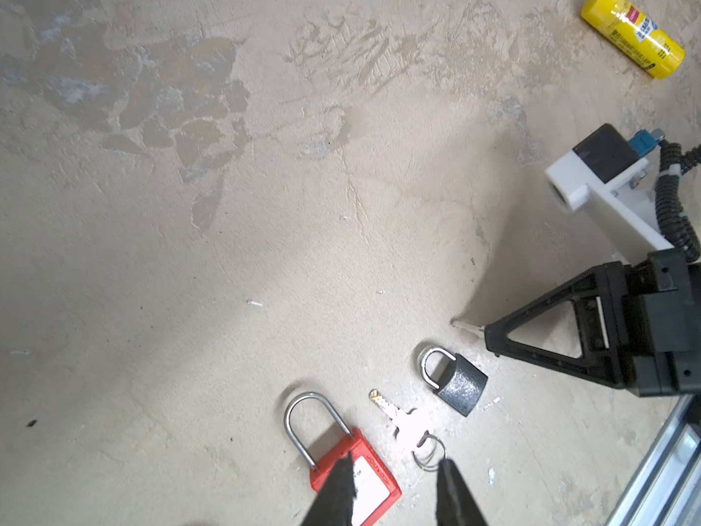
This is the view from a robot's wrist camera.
The dark padlock located at (460,384) is roughly 3 cm across.
Measured from the camera, the key located at (414,424) is 23 cm away.
distance from the yellow tube located at (633,23) to the dark padlock located at (460,384) is roughly 32 cm
In this photo, of the red padlock located at (377,488) and the yellow tube located at (633,23), the one closer to the camera is the red padlock.
The depth of the dark padlock located at (460,384) is 23 cm.
Tip to tip, the dark padlock located at (460,384) measures about 5 cm.
